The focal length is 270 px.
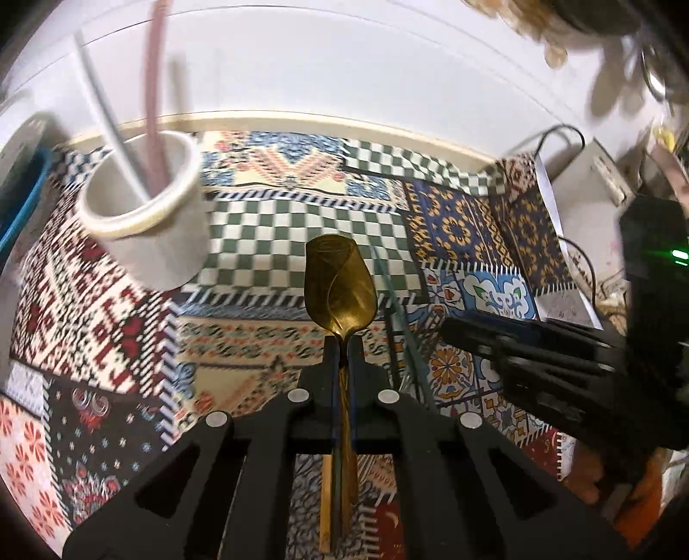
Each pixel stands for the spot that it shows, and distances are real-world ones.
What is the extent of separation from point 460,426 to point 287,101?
0.32 m

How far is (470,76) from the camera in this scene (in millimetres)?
222

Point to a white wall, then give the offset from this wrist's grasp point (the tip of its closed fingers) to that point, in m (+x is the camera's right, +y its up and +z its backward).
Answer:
(345, 65), offset (0.001, 0.259, -0.081)

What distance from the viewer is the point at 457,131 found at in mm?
303

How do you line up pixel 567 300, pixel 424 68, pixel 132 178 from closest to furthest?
pixel 132 178 < pixel 424 68 < pixel 567 300

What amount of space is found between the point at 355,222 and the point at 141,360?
22.7 centimetres

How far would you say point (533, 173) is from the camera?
0.790ft

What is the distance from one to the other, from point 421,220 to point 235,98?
0.26m

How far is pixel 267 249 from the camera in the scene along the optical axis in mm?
218

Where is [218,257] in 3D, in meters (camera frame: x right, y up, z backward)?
(-0.105, 0.017, -0.203)

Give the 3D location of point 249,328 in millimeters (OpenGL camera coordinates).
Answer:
(-70, -37, -184)

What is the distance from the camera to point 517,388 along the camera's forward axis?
3.41 inches

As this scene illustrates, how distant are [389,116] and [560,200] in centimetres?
30.9

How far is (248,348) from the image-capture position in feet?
0.58

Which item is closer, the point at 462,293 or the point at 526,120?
the point at 462,293

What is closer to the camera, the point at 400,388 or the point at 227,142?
the point at 400,388

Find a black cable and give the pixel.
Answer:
(572, 128)

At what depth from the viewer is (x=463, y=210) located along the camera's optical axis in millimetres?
319

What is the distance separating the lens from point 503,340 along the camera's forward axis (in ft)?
0.41
